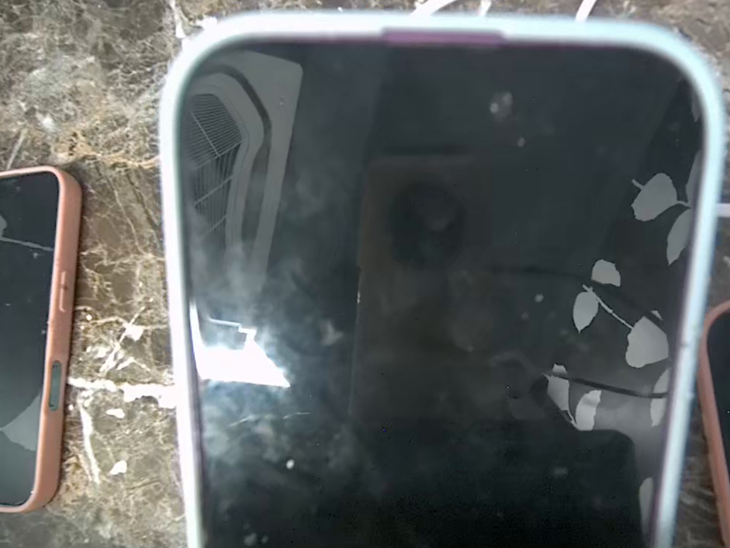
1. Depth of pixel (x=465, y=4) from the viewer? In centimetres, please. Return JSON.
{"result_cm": 22.1}
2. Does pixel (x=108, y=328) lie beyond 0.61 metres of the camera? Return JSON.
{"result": false}
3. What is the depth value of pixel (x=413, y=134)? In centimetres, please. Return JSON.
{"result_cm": 7.5}
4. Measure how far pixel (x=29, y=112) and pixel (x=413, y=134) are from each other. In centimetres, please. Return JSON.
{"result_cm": 29.2}
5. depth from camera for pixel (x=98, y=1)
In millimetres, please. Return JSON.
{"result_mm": 297}
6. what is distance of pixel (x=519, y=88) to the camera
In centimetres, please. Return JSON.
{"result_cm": 7.3}
